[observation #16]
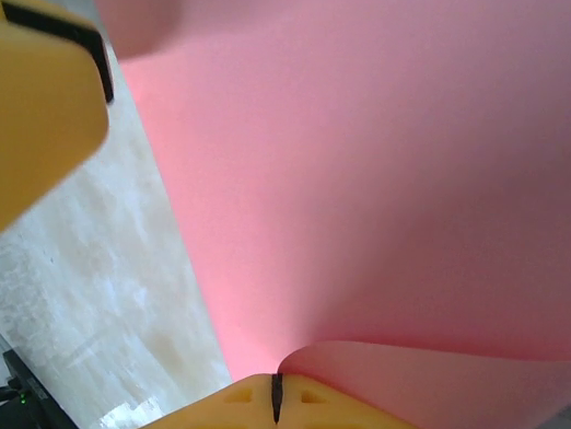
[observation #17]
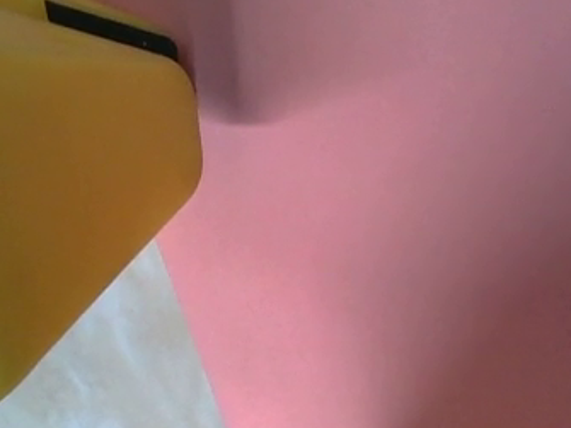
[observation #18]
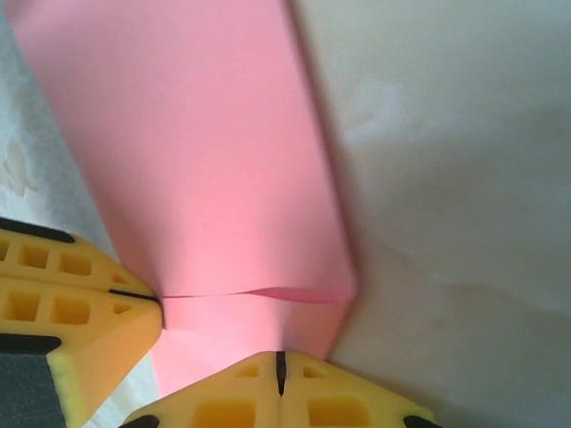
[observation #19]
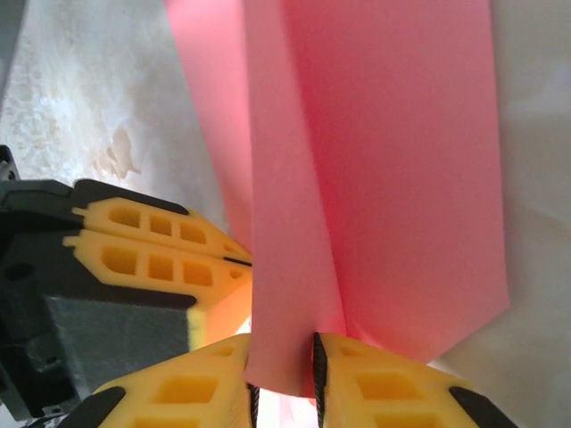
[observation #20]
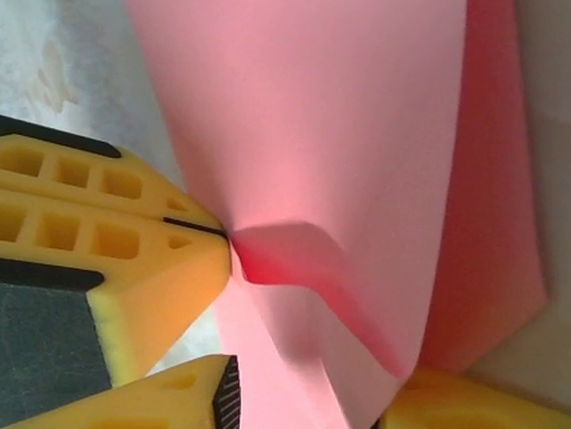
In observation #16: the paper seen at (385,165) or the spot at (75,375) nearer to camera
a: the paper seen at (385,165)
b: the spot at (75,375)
a
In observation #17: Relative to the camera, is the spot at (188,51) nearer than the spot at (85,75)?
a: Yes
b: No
b
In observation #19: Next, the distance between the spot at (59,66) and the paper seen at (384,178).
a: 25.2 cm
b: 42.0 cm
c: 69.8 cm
a
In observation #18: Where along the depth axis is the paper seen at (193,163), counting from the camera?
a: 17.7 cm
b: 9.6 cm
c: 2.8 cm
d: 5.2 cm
b
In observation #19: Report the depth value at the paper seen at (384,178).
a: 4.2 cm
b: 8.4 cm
b
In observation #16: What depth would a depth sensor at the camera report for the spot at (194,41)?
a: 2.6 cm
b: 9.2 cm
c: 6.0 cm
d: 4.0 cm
b
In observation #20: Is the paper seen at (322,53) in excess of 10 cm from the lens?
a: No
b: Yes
a
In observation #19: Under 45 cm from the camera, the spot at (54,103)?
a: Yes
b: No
a
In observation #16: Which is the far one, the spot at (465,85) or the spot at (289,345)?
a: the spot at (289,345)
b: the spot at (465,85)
a
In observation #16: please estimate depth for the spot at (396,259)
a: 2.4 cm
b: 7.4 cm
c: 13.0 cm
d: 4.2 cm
b
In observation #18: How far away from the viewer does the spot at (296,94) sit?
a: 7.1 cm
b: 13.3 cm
a
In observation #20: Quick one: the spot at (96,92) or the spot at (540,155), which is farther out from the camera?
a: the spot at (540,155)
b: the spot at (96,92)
b
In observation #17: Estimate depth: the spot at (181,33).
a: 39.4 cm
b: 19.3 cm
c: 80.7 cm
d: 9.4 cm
d
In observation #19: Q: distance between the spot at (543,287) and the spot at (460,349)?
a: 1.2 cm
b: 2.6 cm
b
